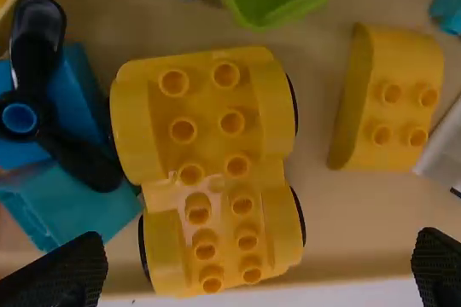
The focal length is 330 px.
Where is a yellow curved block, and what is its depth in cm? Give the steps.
Pixel: (401, 99)
Endpoints: (375, 170), (404, 30)
Apparent size = sqrt((404 - 375)**2 + (170 - 30)**2) = 143 px
True size ~ 5.9 cm
Depth = focal length * true size / apparent size = 330 * 5.9 / 143 = 13.6 cm
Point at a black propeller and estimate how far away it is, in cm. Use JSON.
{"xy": [37, 83], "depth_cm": 9.6}
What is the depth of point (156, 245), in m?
0.12
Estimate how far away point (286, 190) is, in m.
0.13
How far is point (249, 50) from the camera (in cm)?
11.3
